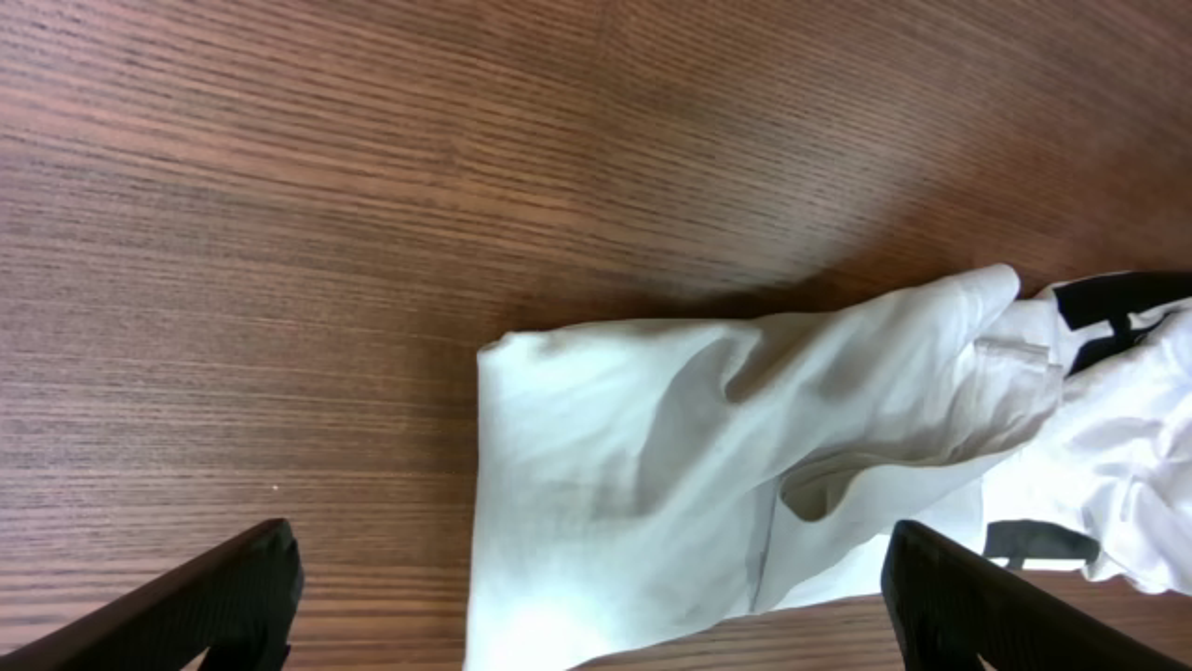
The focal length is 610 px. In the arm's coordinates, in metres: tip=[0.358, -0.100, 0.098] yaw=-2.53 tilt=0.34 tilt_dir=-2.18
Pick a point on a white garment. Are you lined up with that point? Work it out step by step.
White garment: at (714, 453)
Going straight down, the gripper lands at: (484, 330)
Offset right in the image ≈ 0.082 m
Offset up in the image ≈ -0.055 m
Image right, in the arm's axes = (cos(yaw), sin(yaw)) = (cos(-2.53), sin(-2.53)) = (-0.819, -0.574)
Image up, in the arm's axes = (-sin(yaw), cos(yaw)) = (0.574, -0.819)
Move = offset right × image right + offset up × image up = 0.082 × (-0.819, -0.574) + (-0.055) × (0.574, -0.819) = (-0.099, -0.002) m
New position = tip + move = (0.358, -0.100) + (-0.099, -0.002) = (0.259, -0.102) m
Distance to move = √((-0.099)² + (-0.002)²) = 0.099 m
Lined up (within 0.02 m)? 0.099 ≥ 0.02, so no
